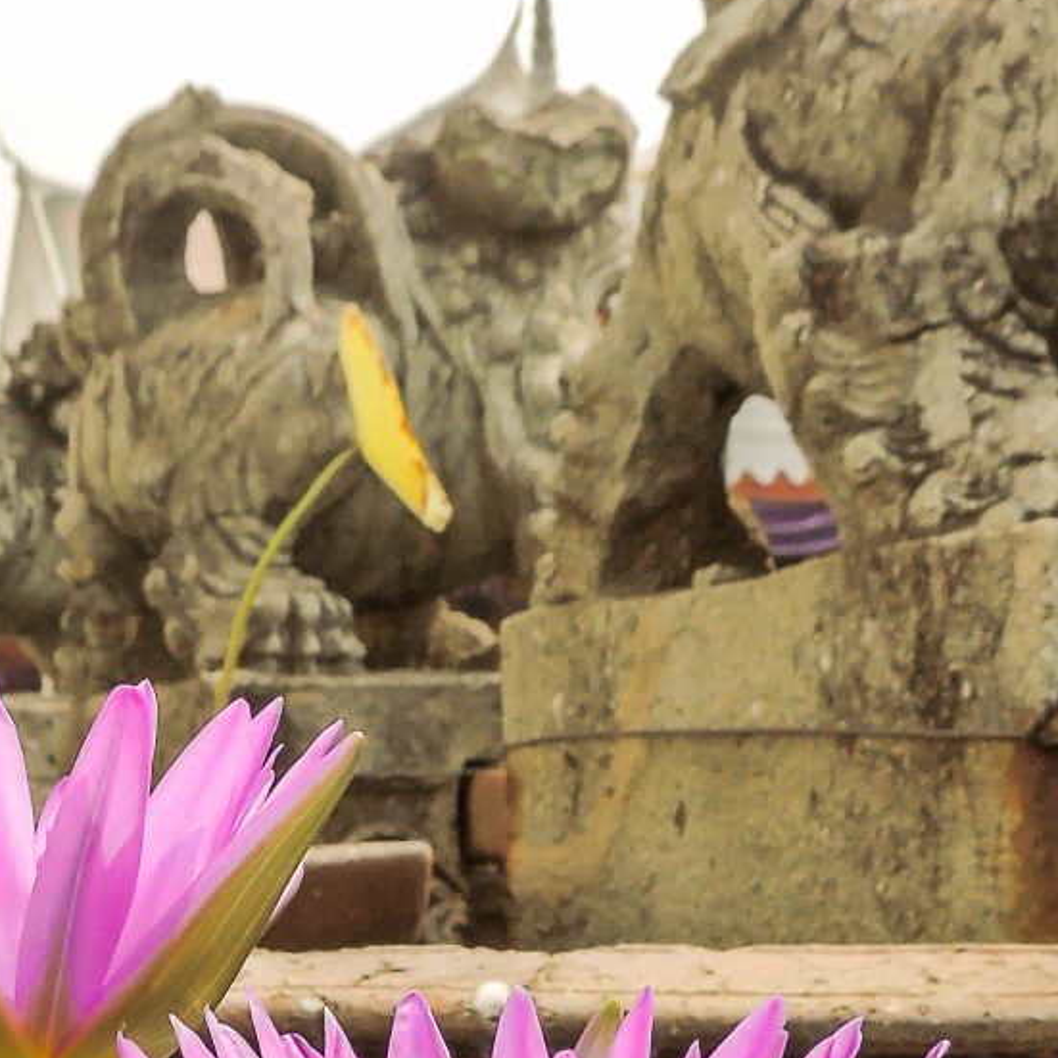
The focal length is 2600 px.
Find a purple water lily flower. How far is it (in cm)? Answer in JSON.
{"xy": [24, 991], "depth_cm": 40.5}
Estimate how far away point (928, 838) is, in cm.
186.5
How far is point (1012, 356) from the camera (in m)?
1.957
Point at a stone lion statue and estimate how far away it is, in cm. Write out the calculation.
Position in the image: (273, 394)
Edges: (85, 671), (546, 98)
Apparent size = sqrt((546 - 85)^2 + (671 - 98)^2) = 735 px
Real size ≈ 94.5 cm
Depth = focal length * real size / apparent size = 2600 * 94.5 / 735 = 334.3 cm
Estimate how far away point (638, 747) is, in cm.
240.5
